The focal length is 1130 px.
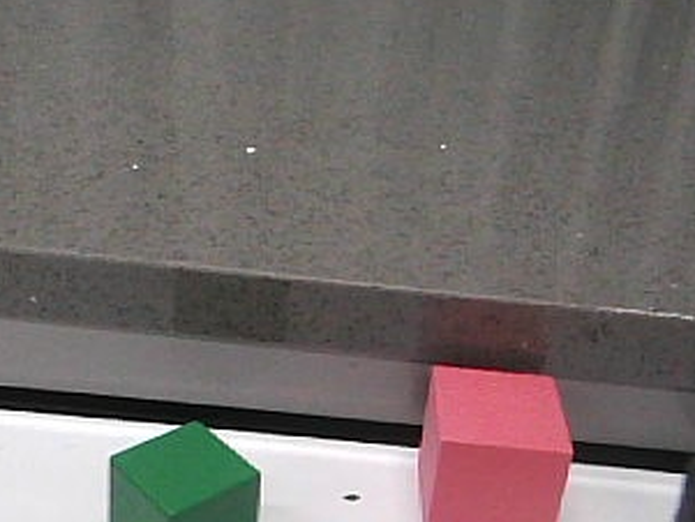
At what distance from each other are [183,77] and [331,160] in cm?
16.0

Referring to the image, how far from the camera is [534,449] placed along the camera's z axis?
504 mm

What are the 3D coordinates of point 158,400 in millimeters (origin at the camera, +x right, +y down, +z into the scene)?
(-99, 73, 589)

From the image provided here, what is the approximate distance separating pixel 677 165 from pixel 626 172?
0.131ft

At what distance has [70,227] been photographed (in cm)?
57.0

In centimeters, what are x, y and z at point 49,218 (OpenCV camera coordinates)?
(-15.2, -2.2, 57.5)

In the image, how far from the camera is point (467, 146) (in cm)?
72.1

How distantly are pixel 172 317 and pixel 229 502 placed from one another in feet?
0.385

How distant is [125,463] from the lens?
48.3 cm

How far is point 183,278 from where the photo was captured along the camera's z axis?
1.805 feet

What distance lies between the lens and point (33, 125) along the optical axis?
2.217 feet

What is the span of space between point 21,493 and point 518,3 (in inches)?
27.03

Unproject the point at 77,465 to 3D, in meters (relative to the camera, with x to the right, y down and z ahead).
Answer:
(-0.132, 0.100, 0.552)

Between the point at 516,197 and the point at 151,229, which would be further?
the point at 516,197

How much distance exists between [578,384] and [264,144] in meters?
0.244

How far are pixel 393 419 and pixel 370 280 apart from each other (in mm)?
82

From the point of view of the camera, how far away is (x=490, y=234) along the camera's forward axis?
0.612 metres

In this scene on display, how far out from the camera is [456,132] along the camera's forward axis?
2.426 ft

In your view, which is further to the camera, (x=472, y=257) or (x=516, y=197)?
(x=516, y=197)

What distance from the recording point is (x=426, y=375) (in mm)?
574
